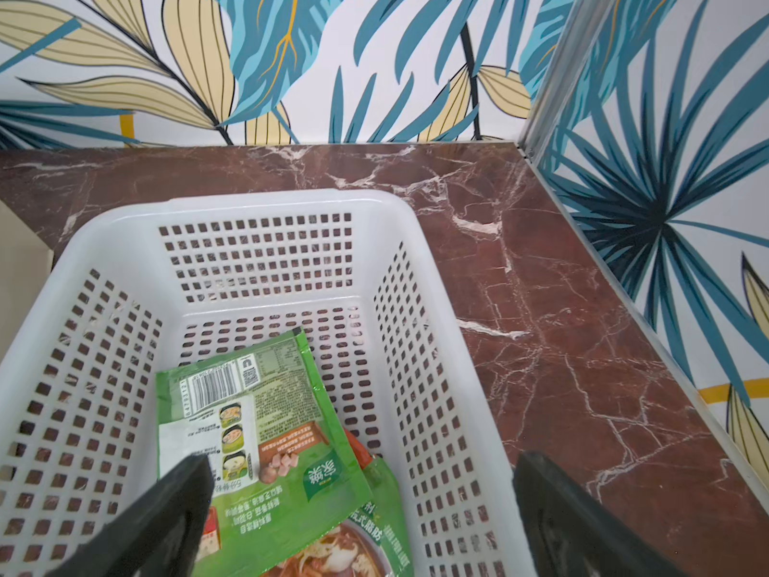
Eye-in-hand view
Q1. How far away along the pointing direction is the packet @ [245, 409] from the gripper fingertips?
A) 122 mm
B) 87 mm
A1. A

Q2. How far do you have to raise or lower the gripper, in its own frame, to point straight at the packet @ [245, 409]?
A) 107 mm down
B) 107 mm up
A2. A

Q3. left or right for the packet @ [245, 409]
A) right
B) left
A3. B

